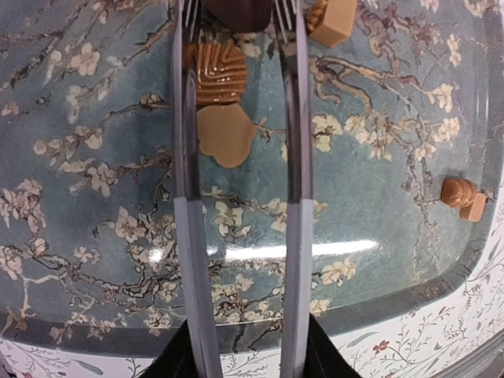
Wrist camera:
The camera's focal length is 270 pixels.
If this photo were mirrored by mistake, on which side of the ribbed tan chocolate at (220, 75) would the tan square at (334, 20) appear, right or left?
left
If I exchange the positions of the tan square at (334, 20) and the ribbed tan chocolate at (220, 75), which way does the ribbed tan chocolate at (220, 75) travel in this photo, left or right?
right
